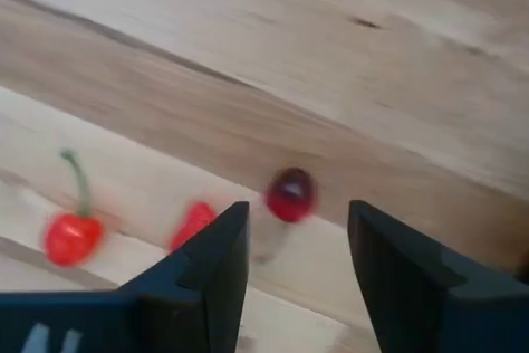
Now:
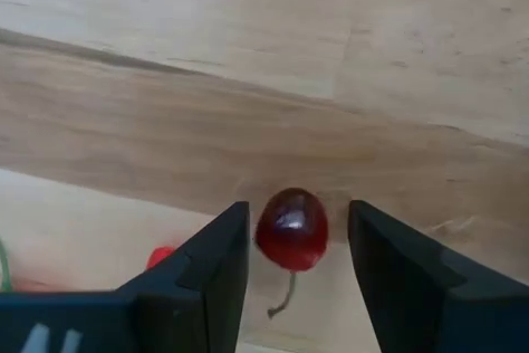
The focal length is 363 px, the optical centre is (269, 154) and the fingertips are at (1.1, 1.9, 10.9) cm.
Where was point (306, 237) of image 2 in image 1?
[299, 200]
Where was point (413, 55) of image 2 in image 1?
[395, 100]
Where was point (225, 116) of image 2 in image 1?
[261, 117]
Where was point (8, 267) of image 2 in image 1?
[86, 197]
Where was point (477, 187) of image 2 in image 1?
[428, 196]
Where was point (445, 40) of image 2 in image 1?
[418, 94]
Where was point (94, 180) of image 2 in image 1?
[163, 145]
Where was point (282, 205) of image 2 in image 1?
[286, 177]
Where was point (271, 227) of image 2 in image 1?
[276, 191]
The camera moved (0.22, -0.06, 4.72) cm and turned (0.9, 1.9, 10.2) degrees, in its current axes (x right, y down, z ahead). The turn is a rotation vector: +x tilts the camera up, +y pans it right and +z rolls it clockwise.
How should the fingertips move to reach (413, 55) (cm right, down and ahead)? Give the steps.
Same point in image 1: (395, 100)
Lens distortion: small
Without the rotation = (395, 100) rotated by (-0.9, -1.9, -10.2) degrees = (371, 86)
Parallax in x = 371 - 413 = -42 px
Pixels from centre = 371 - 269 = 102 px
Depth = (focal length * move right - pixels from centre * move ahead) / parallax = (363 * 0.22 - 102 * 4.72) / (-42) = (79.86 - 481.44) / (-42) = -401.58 / (-42) = 9.6 cm
Right of the camera = (x - centre x) * depth / focal length = (413 - 269) * 9.6 / 363 = 3.8 cm
Down from the camera = (y - centre y) * depth / focal length = (55 - 154) * 9.6 / 363 = -2.6 cm
From the fingertips = (right, down, depth) - fingertips = (3.8, -2.6, 9.6) - (1.1, 1.9, 10.9) = (2.7, -4.5, -1.3) cm
Between the fingers? no
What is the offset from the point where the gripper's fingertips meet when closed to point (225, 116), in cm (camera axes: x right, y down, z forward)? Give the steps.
Same point in image 1: (261, 117)
Lens distortion: small
Without the rotation = (261, 117) rotated by (-0.9, -1.9, -10.2) degrees = (243, 126)
Parallax in x = 243 - 225 = 18 px
Pixels from centre = 243 - 269 = -26 px
Depth = (focal length * move right - pixels from centre * move ahead) / parallax = (363 * 0.22 - (-26) * 4.72) / 18 = (79.86 - (-122.72)) / 18 = 202.58 / 18 = 11.3 cm
Right of the camera = (x - centre x) * depth / focal length = (225 - 269) * 11.3 / 363 = -1.4 cm
Down from the camera = (y - centre y) * depth / focal length = (116 - 154) * 11.3 / 363 = -1.2 cm
From the fingertips = (right, down, depth) - fingertips = (-1.4, -1.2, 11.3) - (1.1, 1.9, 10.9) = (-2.5, -3.1, 0.4) cm
Between the fingers? no
